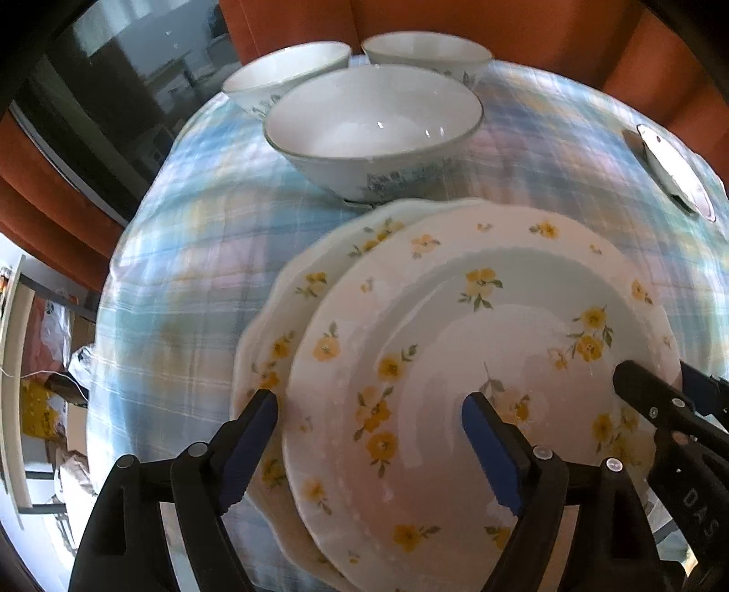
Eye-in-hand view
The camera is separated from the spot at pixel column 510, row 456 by 0.068 meters.
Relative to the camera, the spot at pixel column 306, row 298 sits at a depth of 0.136 meters.
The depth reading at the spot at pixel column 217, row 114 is 0.265 meters.
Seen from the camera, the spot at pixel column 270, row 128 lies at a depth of 0.124 meters.
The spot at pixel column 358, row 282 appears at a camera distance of 0.121 meters.
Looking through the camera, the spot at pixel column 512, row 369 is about 0.122 meters away.
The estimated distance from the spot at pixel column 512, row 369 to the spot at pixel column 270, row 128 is 0.182 meters.
